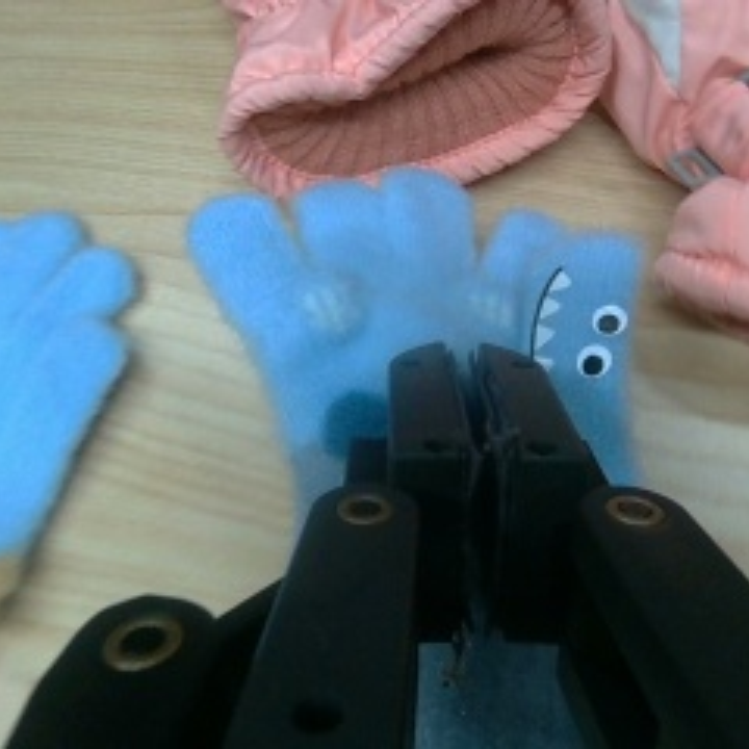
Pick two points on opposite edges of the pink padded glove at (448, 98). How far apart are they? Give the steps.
Physical size ≈ 9.2 cm
Opposite edges: (229, 98), (594, 98)
Size in pixels = 594 − 229 = 365 px
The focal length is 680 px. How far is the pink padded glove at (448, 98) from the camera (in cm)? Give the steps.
Distance from the camera = focal length × physical size ÷ size in pixels = 680 × 9.2 ÷ 365 = 17.1 cm
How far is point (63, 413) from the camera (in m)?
0.163
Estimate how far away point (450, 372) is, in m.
0.096
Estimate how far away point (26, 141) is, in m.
0.216
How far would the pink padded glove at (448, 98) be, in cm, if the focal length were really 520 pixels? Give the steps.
Distance from the camera = focal length × physical size ÷ size in pixels = 520 × 9.2 ÷ 365 = 13.1 cm
